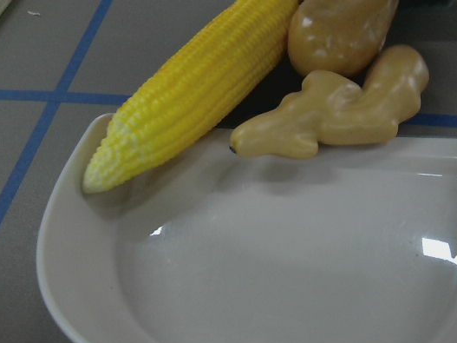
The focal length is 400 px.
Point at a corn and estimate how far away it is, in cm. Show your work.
Location: (215, 69)
Edge pixels: (162, 66), (216, 124)
Size in pixels = sqrt((216 - 162)^2 + (124 - 66)^2) = 79 px
True size: about 4.5 cm
Depth = focal length * true size / size in pixels = 400 * 4.5 / 79 = 22.8 cm
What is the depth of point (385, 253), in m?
0.217
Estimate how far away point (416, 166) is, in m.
0.240
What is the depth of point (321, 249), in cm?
22.1
